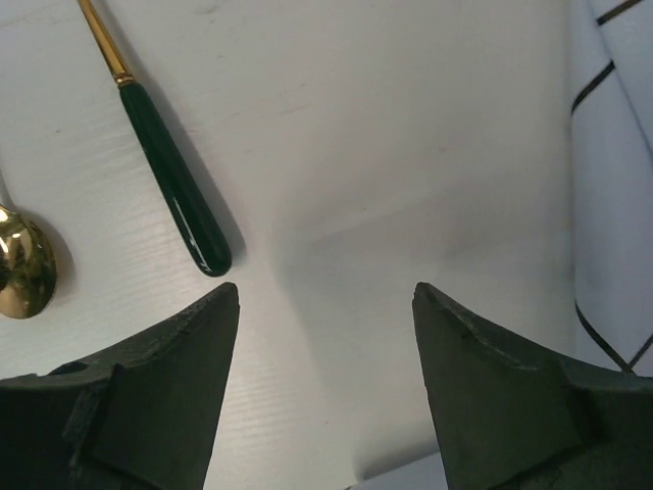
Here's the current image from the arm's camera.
Depth-wise, along the approach, the spoon bowl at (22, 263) lies in front of the fingers by 18 mm.
The gap between the jaw tips and the fork handle is about 75 mm.
The lateral offset of the spoon bowl from the gripper fingertips is 128 mm left.
